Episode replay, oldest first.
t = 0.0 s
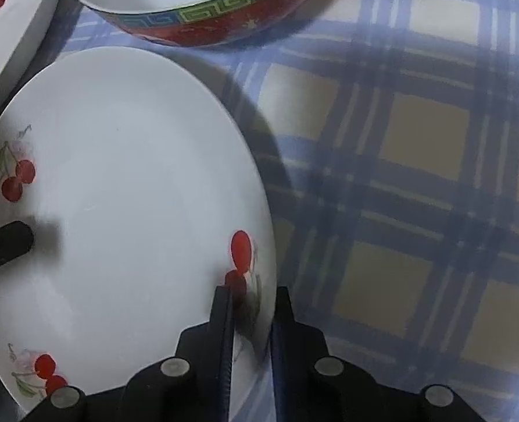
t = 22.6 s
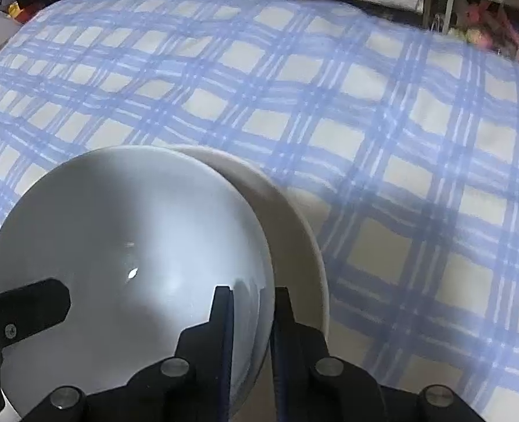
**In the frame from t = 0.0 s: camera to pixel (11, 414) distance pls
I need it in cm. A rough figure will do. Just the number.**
17

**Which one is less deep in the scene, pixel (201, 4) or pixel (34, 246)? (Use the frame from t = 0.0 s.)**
pixel (201, 4)

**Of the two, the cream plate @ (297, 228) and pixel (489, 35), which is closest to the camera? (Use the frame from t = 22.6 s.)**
cream plate @ (297, 228)

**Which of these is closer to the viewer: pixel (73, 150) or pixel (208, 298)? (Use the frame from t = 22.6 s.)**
pixel (208, 298)

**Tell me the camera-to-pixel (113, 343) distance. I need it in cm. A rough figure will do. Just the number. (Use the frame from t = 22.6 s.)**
14

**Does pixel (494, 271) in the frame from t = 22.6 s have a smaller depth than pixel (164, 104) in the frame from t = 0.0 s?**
no

